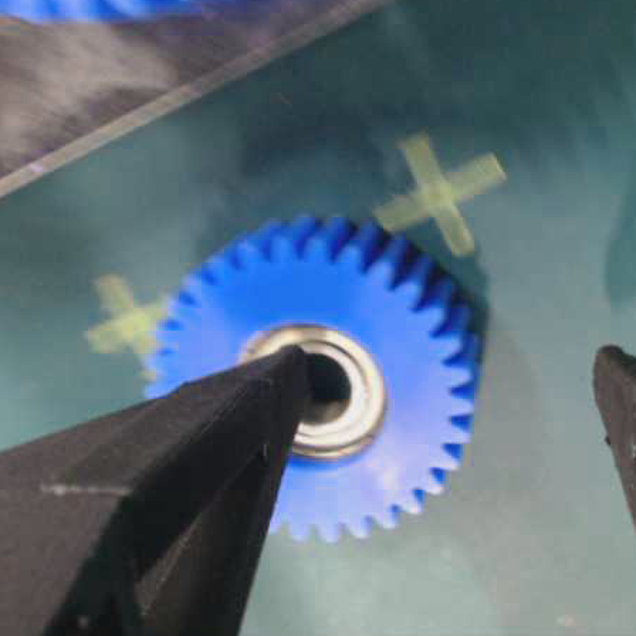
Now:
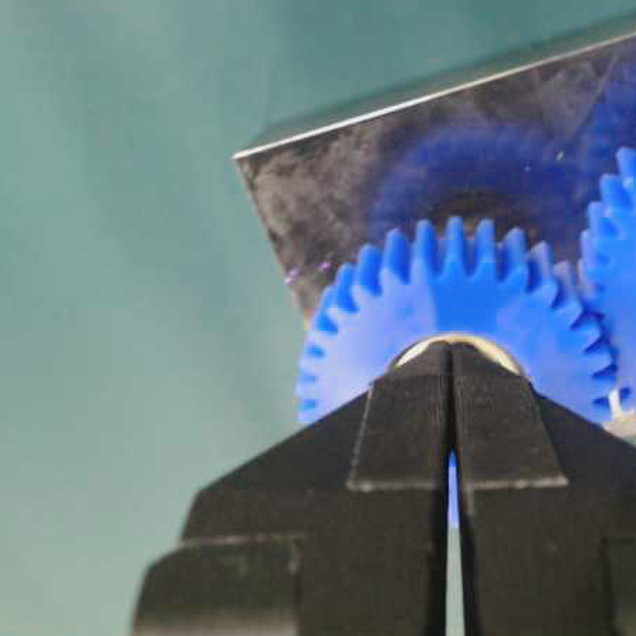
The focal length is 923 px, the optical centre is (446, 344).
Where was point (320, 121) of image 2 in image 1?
out of view
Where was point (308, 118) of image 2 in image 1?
out of view
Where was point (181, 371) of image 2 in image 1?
out of view
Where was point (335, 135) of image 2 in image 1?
out of view
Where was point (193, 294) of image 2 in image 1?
out of view
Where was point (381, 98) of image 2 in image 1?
out of view
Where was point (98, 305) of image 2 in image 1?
out of view
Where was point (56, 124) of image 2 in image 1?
out of view
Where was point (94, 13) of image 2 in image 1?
out of view
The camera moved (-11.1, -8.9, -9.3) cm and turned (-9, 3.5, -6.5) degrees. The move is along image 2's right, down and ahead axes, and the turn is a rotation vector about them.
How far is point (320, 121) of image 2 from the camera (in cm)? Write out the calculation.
Match in image 1: out of view, so can't triangulate
Depth by eye ~ 22.4 cm
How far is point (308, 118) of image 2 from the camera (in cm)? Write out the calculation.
Match in image 1: out of view, so can't triangulate
Depth by eye ~ 23.4 cm
